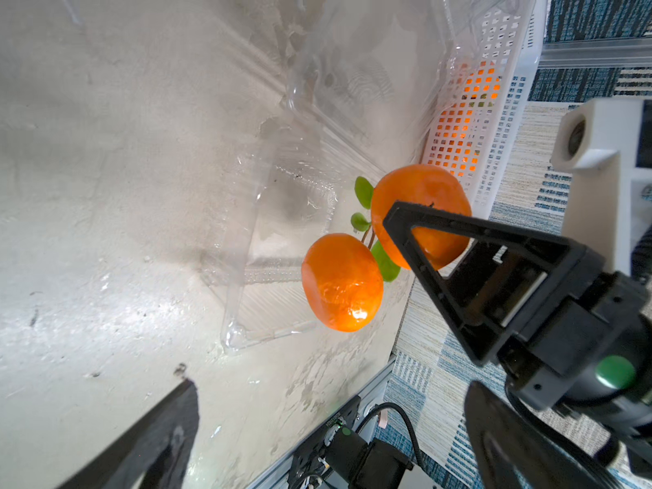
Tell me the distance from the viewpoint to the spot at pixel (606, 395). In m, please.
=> It's 0.140 m away.
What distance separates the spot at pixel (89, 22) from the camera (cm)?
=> About 11.7 cm.
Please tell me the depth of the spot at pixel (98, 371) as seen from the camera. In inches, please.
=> Its depth is about 6.6 in.
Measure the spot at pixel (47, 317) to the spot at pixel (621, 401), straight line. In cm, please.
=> Close to 29.1 cm.
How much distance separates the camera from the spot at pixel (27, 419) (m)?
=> Estimated at 0.147 m.
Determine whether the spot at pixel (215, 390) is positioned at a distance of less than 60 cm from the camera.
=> Yes.
